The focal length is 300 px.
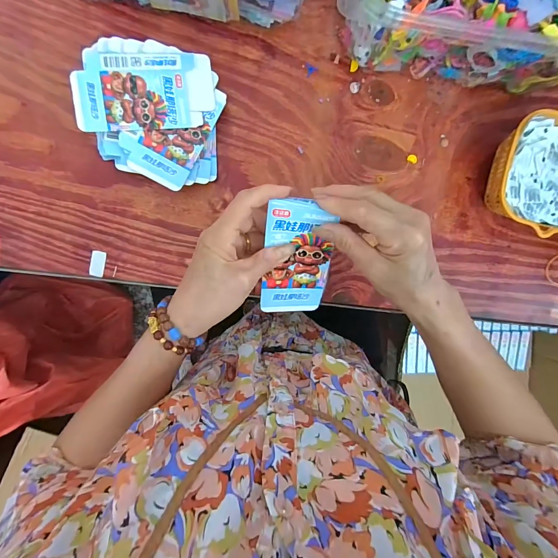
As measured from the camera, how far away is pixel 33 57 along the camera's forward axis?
351 mm

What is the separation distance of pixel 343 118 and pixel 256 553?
43.2cm

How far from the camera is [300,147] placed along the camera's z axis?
38.9 cm

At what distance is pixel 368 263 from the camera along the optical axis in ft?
0.848

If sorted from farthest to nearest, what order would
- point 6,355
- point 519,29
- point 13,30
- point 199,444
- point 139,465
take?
point 6,355 → point 13,30 → point 519,29 → point 199,444 → point 139,465

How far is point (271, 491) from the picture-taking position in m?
0.196

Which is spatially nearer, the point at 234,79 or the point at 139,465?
the point at 139,465

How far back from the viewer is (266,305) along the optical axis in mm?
321

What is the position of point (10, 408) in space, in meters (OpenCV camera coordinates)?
(-0.507, 0.242, 0.590)

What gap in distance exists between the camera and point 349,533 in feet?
0.599

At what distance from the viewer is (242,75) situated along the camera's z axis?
373 millimetres

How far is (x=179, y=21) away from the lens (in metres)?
0.362

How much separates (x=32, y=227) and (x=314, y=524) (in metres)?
0.434

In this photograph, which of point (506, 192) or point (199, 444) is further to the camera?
point (506, 192)

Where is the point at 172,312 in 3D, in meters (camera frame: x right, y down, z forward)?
(-0.091, 0.028, 0.264)

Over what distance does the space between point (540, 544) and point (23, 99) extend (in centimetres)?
63.8

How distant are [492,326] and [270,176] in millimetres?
641

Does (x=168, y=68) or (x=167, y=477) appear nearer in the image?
(x=167, y=477)

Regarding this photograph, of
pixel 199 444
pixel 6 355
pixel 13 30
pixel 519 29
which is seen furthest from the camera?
pixel 6 355

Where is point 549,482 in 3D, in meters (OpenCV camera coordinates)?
(0.224, 0.167, 0.258)

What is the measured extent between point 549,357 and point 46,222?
3.318ft

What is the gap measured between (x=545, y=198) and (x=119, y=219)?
53.4cm

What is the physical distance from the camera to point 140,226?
1.272 feet
